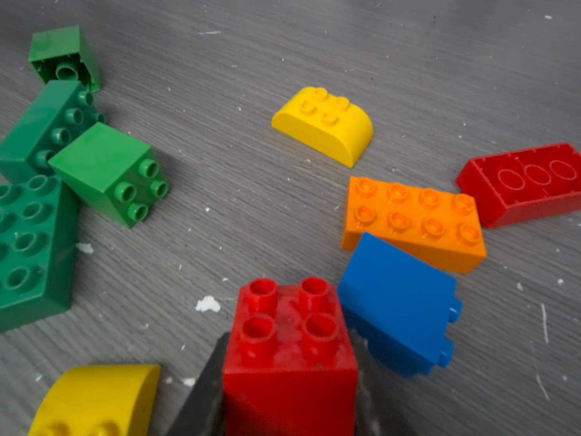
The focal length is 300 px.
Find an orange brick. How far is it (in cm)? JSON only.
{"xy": [428, 221], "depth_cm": 13.6}
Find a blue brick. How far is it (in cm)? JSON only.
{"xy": [401, 303], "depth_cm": 10.1}
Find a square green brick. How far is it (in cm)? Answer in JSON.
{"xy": [106, 165], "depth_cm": 14.1}
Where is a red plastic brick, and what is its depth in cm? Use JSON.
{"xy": [531, 183], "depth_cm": 15.3}
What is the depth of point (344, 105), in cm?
18.4
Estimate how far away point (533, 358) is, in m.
0.121
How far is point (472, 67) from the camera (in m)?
0.250
